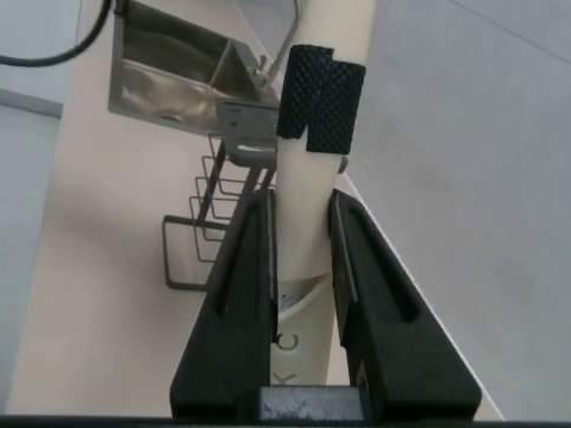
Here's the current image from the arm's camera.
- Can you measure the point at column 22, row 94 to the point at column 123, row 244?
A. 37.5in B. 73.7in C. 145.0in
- B.
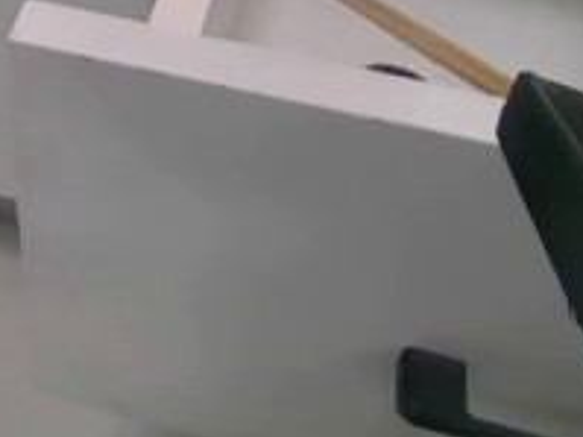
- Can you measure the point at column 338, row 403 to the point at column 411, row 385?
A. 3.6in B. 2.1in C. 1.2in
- B.
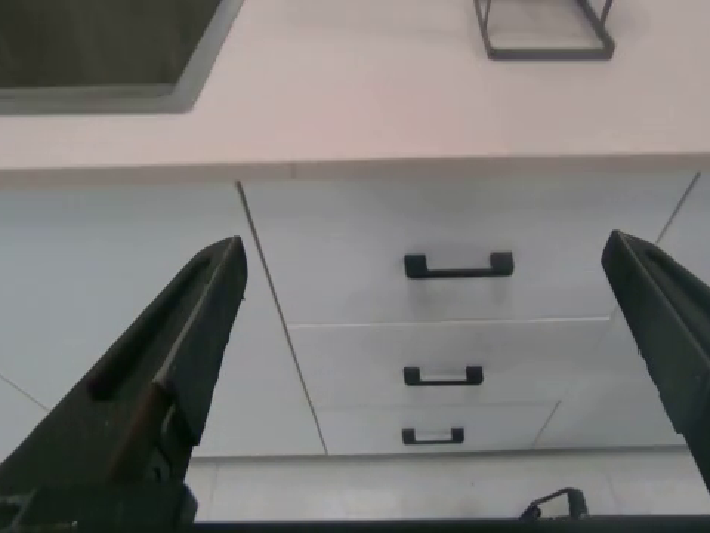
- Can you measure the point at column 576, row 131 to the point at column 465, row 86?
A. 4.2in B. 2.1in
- A.
